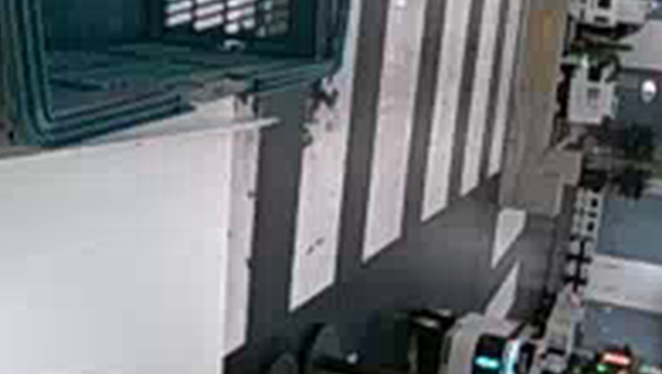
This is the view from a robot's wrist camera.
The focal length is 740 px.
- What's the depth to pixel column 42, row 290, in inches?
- It's roughly 21.0 inches from the lens.
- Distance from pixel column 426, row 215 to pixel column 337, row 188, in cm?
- I'd say 145.7 centimetres.
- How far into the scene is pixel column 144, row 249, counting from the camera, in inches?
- The depth is 24.8 inches.
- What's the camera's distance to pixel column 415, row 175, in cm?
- Roughly 401.3 centimetres.
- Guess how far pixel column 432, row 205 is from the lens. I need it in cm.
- It's 449.1 centimetres away.
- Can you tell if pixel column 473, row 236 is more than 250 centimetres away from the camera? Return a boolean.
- true
